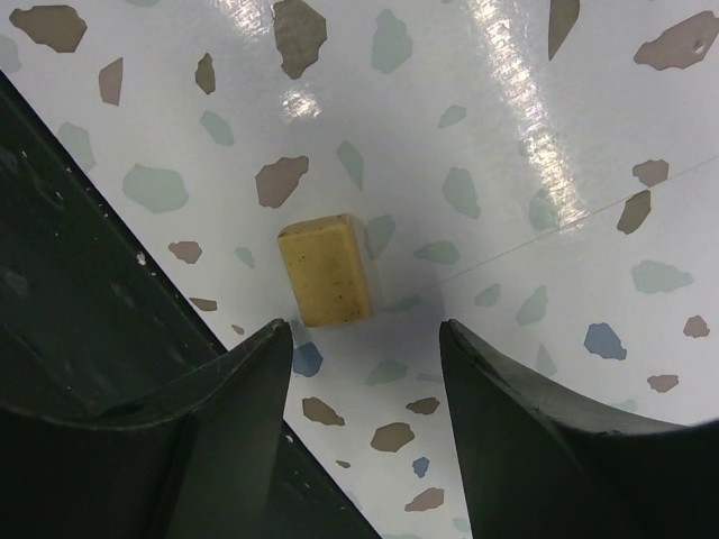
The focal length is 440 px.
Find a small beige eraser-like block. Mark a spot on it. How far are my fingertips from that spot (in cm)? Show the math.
Where the fingertips would meet: at (364, 329), depth ≈ 14.9 cm
Small beige eraser-like block: at (320, 252), depth ≈ 13.3 cm
Forward = object depth − fingertip depth = 13.3 − 14.9 = -1.6 cm
Right of the fingertips ≈ -1.3 cm
Down from the fingertips ≈ -2.5 cm
Total distance = √(forward² + right² + down²) = √((-1.6)² + (-1.3)² + (-2.5)²) = 3.2 cm
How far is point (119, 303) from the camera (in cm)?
15.7
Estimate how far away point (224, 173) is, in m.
0.137
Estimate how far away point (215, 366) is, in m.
0.101
